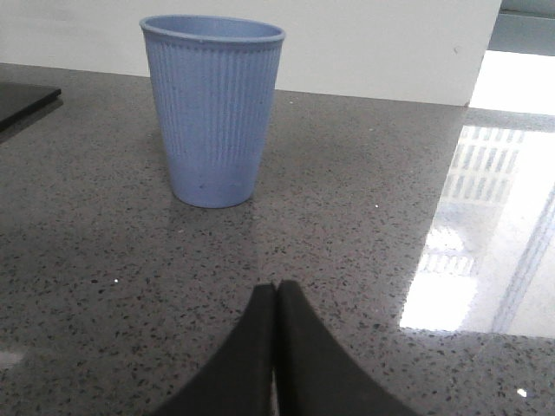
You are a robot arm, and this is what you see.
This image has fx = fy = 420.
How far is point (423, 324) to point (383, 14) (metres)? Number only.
0.420
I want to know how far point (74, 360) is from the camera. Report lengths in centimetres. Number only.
17.1
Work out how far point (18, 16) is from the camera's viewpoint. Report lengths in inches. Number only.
20.3
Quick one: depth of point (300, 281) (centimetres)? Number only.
22.5
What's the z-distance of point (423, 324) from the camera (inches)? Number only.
8.1
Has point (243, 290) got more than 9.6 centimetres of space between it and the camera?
Yes
